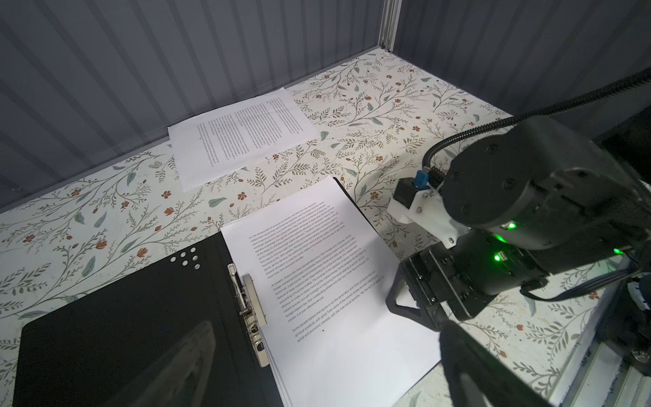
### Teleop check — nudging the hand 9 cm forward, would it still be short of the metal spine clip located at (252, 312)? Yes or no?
yes

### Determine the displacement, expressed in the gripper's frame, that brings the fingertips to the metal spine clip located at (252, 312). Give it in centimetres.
The gripper should go 9.6 cm left, 17.2 cm down and 15.3 cm forward.

